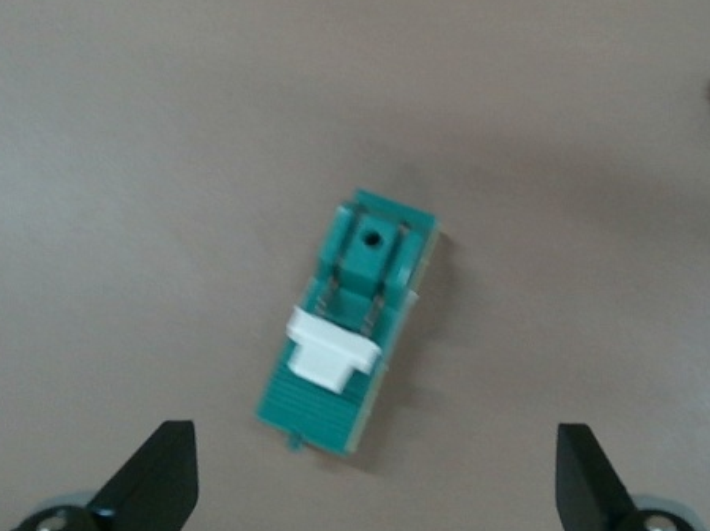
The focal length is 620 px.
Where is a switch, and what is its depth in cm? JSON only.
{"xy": [355, 323], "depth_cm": 27.7}
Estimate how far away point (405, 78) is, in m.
0.35
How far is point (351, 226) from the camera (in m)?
0.28
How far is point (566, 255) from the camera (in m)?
0.32
